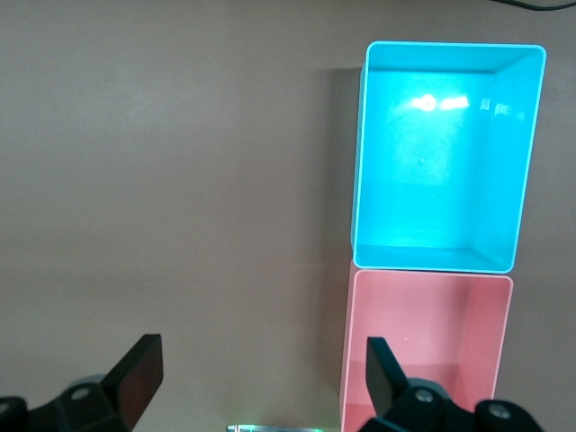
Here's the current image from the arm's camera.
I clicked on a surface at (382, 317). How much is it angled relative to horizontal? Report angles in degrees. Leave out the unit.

0

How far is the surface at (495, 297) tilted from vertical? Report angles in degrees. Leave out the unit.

5

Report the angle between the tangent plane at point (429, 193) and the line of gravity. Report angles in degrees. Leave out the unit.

89

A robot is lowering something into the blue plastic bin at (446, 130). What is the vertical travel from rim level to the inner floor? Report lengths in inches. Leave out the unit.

3.7

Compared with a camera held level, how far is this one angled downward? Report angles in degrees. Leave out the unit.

80

